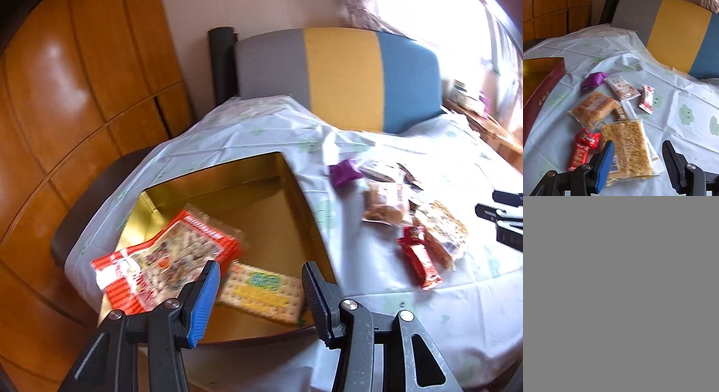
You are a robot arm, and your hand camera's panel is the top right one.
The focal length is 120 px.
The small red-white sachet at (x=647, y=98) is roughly 2.8 cm across.
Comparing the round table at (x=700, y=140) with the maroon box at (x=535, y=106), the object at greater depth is the round table.
